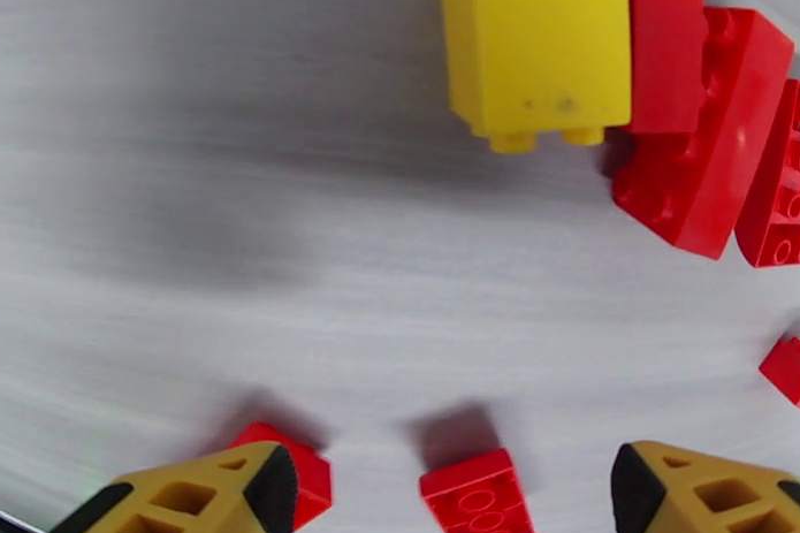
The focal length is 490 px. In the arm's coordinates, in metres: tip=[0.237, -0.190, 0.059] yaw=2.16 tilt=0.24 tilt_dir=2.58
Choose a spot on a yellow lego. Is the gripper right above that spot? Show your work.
Yellow lego: pixel (536, 27)
Where the gripper would land: (405, 343)
Error right in the picture ~ 0.020 m
Error up in the picture ~ 0.085 m
Picture right, in the arm's axes = (cos(yaw), sin(yaw)) = (cos(2.16), sin(2.16)) = (-0.556, 0.831)
Picture up, in the arm's axes = (-sin(yaw), cos(yaw)) = (-0.831, -0.556)
Move = error right * picture right + error up * picture up = 0.020 * (-0.556, 0.831) + 0.085 * (-0.831, -0.556) = (-0.082, -0.031) m
New position = tip + move = (0.237, -0.190) + (-0.082, -0.031) = (0.155, -0.221) m
Distance to move = sqrt((-0.082)**2 + (-0.031)**2) = 0.088 m
Lined up (within 0.02 m)? 0.088 >= 0.02, so no
